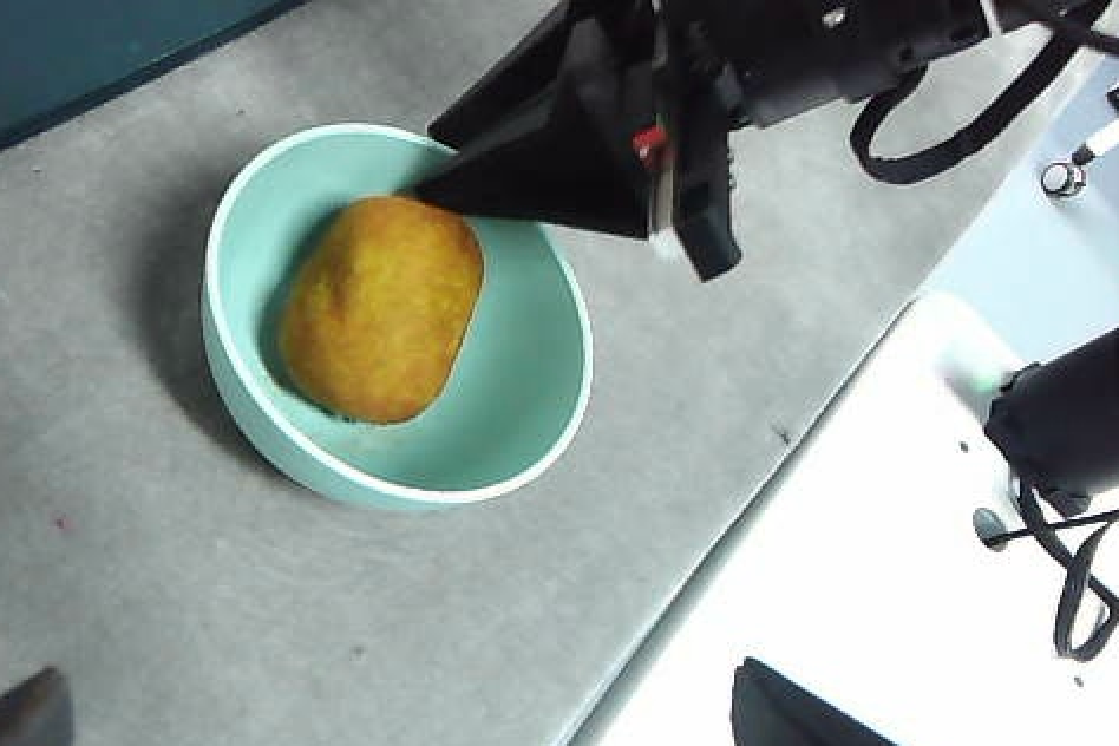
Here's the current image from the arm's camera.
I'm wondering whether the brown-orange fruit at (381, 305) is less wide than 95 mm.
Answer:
Yes.
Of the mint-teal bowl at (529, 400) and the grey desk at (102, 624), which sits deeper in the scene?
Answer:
The mint-teal bowl.
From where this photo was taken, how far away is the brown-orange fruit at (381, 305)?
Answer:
Around 0.314 m.
